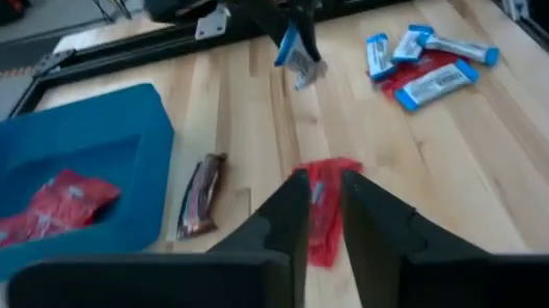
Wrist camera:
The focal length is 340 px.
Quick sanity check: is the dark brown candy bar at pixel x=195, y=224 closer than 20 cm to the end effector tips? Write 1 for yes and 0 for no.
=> 0
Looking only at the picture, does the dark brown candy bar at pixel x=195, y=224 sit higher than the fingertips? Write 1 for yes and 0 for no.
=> 0
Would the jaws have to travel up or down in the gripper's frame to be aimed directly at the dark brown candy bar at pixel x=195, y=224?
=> down
